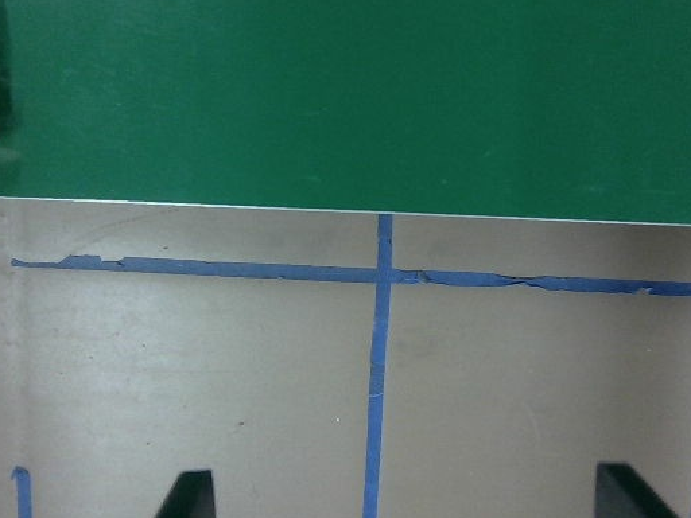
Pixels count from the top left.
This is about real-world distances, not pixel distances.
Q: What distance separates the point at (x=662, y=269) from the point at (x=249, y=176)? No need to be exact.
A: Looks like 28 centimeters.
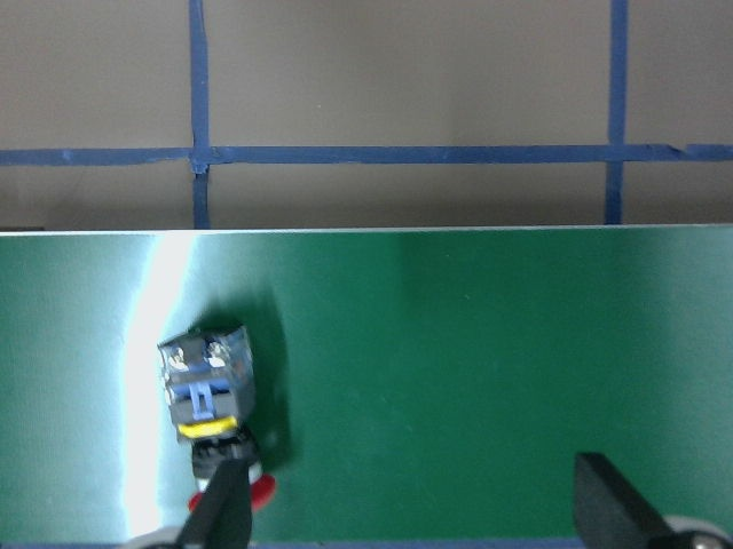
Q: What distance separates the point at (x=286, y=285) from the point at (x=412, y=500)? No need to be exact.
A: Looks like 12 centimeters.
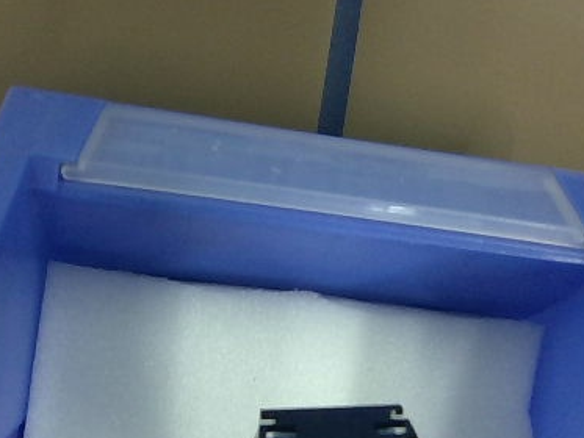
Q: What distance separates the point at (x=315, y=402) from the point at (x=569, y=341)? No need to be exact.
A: Looks like 9 centimeters.
